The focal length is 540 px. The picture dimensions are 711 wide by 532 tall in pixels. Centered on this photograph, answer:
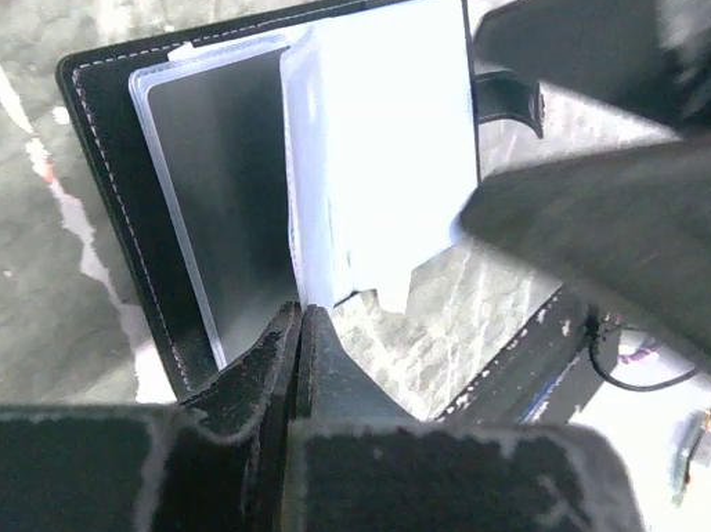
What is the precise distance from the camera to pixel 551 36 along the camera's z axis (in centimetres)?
15.3

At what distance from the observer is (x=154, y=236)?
14.1cm

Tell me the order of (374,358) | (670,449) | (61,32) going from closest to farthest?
(61,32) → (374,358) → (670,449)

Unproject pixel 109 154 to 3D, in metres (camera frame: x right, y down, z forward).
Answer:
(-0.060, -0.027, 0.128)

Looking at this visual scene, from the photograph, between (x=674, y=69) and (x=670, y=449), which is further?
(x=670, y=449)

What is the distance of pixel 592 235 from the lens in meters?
0.092

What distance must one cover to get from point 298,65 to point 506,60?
0.062 meters

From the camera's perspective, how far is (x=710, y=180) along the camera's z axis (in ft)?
0.269

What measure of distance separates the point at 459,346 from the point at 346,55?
16.2 centimetres

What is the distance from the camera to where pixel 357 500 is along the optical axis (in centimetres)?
3.7

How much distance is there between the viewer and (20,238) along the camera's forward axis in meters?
0.124

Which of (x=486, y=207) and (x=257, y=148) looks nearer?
(x=486, y=207)

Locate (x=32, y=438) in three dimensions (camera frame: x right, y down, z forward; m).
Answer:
(-0.022, 0.012, 0.035)

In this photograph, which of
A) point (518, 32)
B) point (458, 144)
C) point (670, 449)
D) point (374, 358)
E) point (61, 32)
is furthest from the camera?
point (670, 449)

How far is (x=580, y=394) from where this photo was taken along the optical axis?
0.403 m

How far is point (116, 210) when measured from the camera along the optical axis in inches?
5.27

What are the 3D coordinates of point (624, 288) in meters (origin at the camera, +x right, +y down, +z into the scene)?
(0.048, 0.004, 0.099)

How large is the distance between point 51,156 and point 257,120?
0.180 feet

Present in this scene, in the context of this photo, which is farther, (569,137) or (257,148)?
(569,137)

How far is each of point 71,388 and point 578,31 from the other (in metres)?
0.169

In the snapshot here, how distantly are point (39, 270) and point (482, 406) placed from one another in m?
0.244

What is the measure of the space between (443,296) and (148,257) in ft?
0.492

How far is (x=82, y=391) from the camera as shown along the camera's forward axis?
0.471 ft
